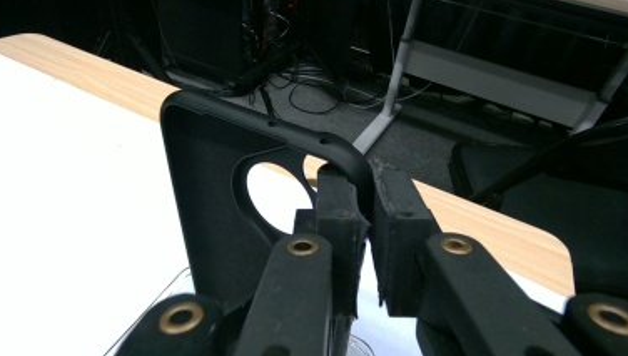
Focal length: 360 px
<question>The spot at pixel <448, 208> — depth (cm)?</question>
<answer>37.0 cm.</answer>
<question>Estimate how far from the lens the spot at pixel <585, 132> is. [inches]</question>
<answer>16.7 in.</answer>
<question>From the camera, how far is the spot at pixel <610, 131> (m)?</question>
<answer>0.402 m.</answer>
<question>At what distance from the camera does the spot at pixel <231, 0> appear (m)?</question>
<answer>1.445 m.</answer>
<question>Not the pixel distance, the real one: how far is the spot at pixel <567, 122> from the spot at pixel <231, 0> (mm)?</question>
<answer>1424 mm.</answer>
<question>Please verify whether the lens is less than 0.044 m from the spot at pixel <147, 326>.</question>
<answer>No.</answer>
